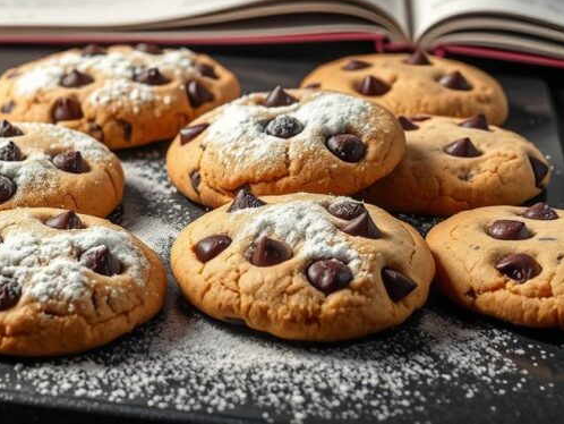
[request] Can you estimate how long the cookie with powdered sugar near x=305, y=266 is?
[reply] 0.083 metres
